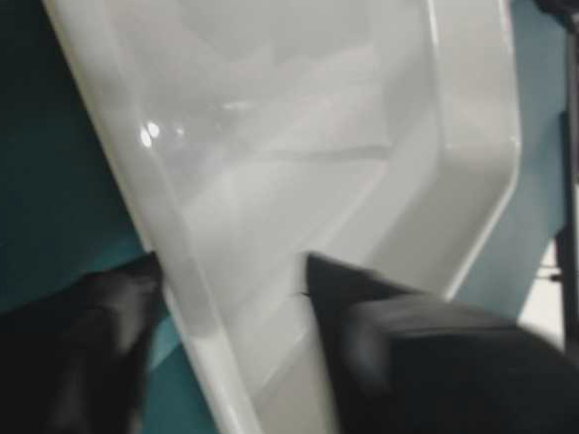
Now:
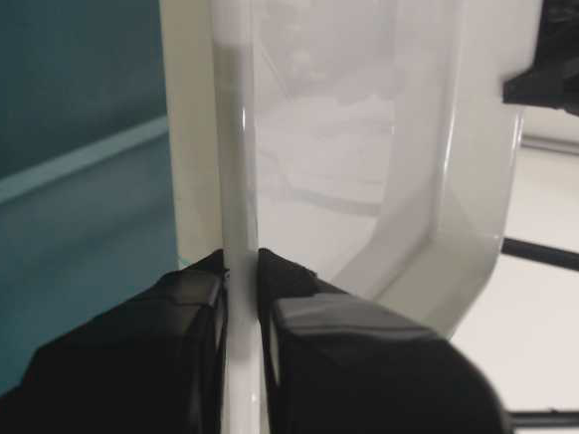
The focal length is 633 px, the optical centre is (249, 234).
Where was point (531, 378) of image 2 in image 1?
out of view
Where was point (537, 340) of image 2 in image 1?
out of view
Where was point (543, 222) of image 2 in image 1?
out of view
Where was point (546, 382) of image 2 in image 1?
out of view
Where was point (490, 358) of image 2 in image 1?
out of view
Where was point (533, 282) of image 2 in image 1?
out of view
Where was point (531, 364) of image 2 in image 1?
out of view
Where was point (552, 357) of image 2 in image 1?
out of view
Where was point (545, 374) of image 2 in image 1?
out of view
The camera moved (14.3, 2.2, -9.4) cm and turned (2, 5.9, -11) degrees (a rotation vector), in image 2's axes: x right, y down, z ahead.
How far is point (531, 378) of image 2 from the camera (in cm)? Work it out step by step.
In image 1: out of view, so can't triangulate
Estimated depth ≈ 134.9 cm
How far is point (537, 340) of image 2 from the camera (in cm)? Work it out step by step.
In image 1: out of view, so can't triangulate
Estimated depth ≈ 130.8 cm
